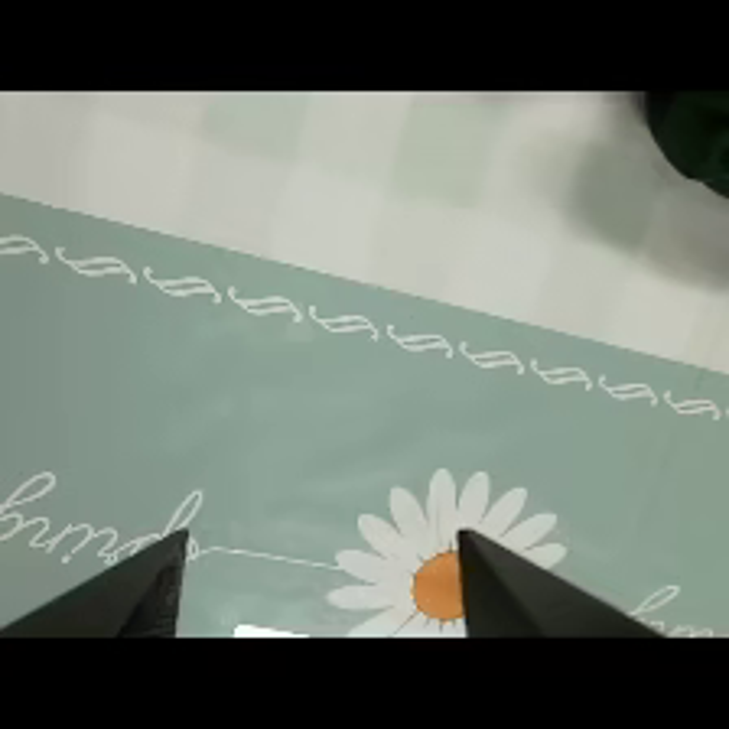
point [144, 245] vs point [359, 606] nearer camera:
point [144, 245]
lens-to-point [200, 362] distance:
33 cm
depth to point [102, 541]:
34 cm
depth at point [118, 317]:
32 cm
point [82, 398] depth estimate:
32 cm
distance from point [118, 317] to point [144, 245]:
3 cm
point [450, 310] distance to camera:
33 cm
